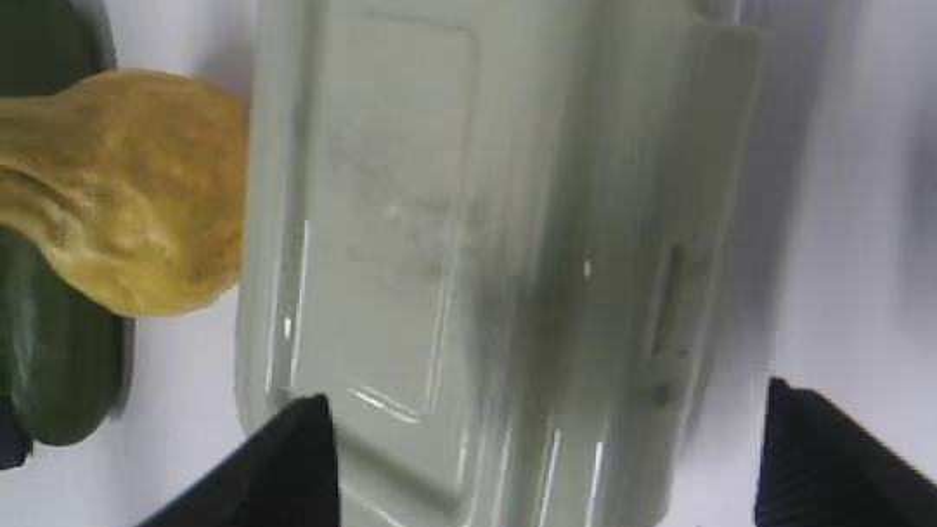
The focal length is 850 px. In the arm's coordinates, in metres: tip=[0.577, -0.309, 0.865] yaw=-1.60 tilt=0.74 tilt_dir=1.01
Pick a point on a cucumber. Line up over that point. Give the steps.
Cucumber: at (59, 338)
Where the gripper would land: (620, 423)
Offset right in the picture ~ -0.264 m
Offset up in the picture ~ -0.015 m, ignoring height (the point only appears above the landing spot because of the viewpoint)
Picture right, in the arm's axes = (cos(yaw), sin(yaw)) = (cos(-1.60), sin(-1.60)) = (-0.029, -1.000)
Picture up, in the arm's axes = (-sin(yaw), cos(yaw)) = (1.000, -0.029)
Move = offset right * picture right + offset up * picture up = -0.264 * (-0.029, -1.000) + (-0.015) * (1.000, -0.029) = (-0.007, 0.264) m
New position = tip + move = (0.577, -0.309) + (-0.007, 0.264) = (0.570, -0.045) m
Length of the move = sqrt((-0.007)**2 + 0.264**2) = 0.264 m
Lined up before the move (within 0.02 m)? 0.264 >= 0.02, so no
